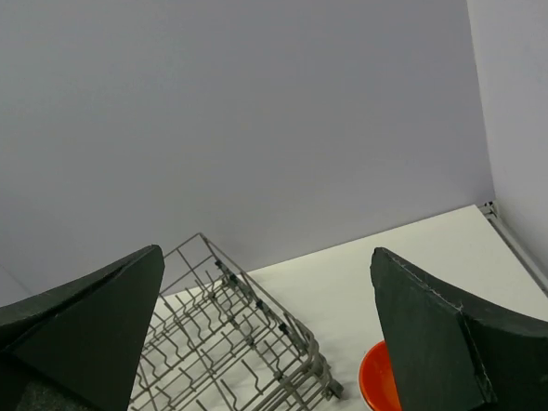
Point column 226, row 362 has a depth from the camera of 67.1 centimeters.
Of point column 412, row 335 and point column 327, row 26, the one farther from the camera is point column 327, row 26.
As the crow flies, point column 226, row 362 to point column 273, row 326 is 10.9 centimeters.
The distance of point column 412, row 335 from point column 327, row 26 is about 61.8 centimeters.
Point column 273, row 326 lies at roughly 67.4 centimeters from the camera.
Point column 159, row 330 appears at a camera distance of 85.1 centimeters.
The depth of point column 274, row 317 is 65.4 centimeters.
Seen from the camera, point column 508, row 402 lies at a depth of 6.1 centimeters.
